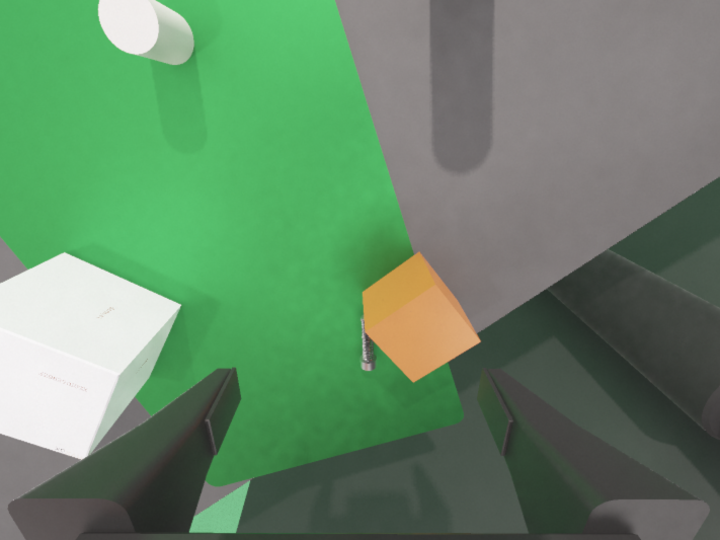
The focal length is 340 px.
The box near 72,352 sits seventeen centimetres from the camera.
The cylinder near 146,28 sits fourteen centimetres from the camera.
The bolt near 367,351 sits twenty-five centimetres from the camera.
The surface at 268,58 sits eighteen centimetres from the camera.
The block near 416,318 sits nineteen centimetres from the camera.
